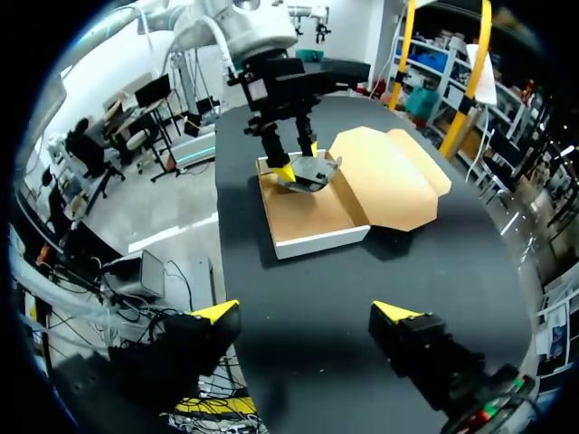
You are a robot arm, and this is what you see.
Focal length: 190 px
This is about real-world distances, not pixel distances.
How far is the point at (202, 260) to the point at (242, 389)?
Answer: 74 cm.
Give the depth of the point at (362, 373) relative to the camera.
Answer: 20 cm.
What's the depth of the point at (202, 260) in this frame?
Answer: 97 cm.
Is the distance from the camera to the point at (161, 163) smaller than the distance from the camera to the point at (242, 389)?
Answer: No.
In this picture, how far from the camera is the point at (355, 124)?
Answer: 53 cm.
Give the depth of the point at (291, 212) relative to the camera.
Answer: 33 cm.
